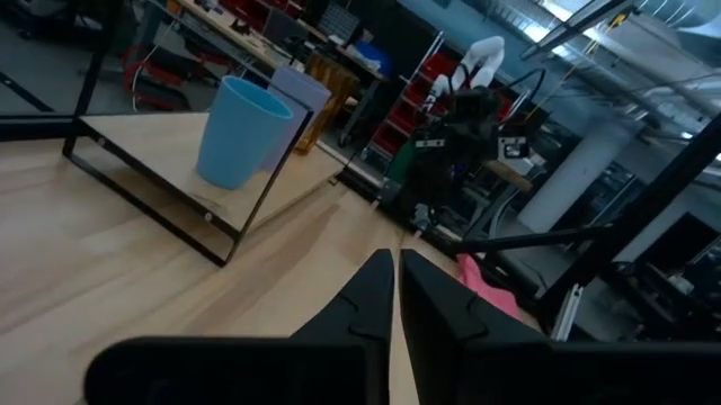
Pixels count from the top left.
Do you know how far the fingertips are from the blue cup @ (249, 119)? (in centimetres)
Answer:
Approximately 29.0 cm.
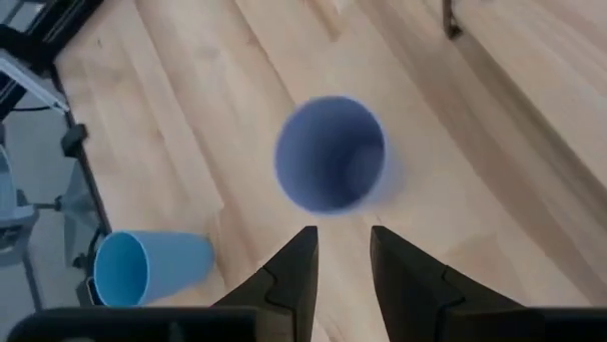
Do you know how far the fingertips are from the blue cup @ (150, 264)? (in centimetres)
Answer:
Approximately 25.5 cm.
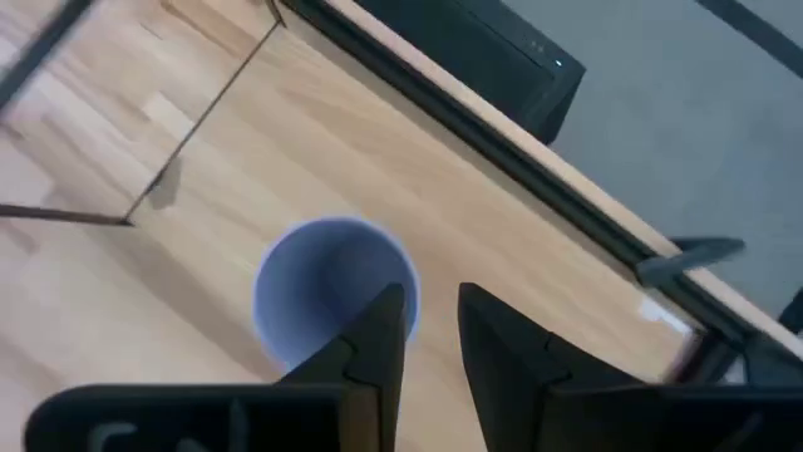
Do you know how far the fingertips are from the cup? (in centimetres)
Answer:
Approximately 12.4 cm.
